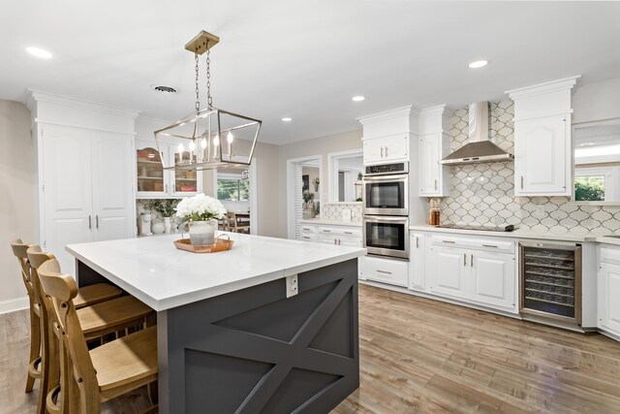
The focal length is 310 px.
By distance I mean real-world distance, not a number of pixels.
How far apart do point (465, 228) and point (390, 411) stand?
2.62 meters

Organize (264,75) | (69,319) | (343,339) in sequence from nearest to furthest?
1. (69,319)
2. (343,339)
3. (264,75)

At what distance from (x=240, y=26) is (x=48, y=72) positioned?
6.87ft

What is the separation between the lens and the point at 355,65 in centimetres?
289

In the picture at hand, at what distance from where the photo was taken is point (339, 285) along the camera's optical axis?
2000 millimetres

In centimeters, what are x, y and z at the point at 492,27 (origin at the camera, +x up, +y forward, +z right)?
(131, 228, 133)

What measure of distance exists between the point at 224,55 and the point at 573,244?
369 centimetres

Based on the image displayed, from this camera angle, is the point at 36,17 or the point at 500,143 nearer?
the point at 36,17

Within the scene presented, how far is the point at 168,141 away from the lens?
4.72 m

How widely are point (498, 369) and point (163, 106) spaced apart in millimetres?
4481

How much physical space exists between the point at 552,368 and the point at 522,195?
185 centimetres

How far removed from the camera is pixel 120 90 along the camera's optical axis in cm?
345

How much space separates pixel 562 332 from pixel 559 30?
271 cm

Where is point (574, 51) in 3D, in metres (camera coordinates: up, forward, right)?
(1.30, 2.63, 2.22)

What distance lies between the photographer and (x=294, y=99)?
12.5 feet

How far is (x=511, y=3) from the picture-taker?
2012mm

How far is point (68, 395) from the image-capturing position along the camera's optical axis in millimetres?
1342

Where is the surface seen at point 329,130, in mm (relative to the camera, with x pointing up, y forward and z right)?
(1350, 5520, 350)

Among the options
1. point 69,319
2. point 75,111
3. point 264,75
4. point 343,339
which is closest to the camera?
point 69,319

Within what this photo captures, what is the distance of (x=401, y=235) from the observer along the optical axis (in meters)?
4.25

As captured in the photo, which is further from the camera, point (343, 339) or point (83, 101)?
point (83, 101)

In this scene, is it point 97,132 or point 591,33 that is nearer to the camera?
point 591,33

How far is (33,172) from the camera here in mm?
3881
